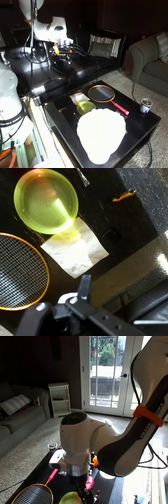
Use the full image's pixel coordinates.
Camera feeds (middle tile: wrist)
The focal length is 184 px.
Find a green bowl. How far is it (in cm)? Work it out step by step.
Position in the image: (46, 200)
Edge pixels: (20, 218), (71, 184)
Size in the image = sqrt((71 - 20)**2 + (218 - 184)**2) = 61 px
Physical size ~ 18.6 cm
Depth = focal length * physical size / size in the image = 184 * 18.6 / 61 = 56.1 cm
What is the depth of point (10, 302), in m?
0.70
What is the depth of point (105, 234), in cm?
61.0
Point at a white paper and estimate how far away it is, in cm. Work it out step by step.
Position in the image: (75, 253)
Edge pixels: (56, 262), (94, 235)
Size in the image = sqrt((94 - 56)**2 + (262 - 235)**2) = 47 px
Physical size ~ 16.4 cm
Depth = focal length * physical size / size in the image = 184 * 16.4 / 47 = 64.2 cm
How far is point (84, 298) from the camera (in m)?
0.12
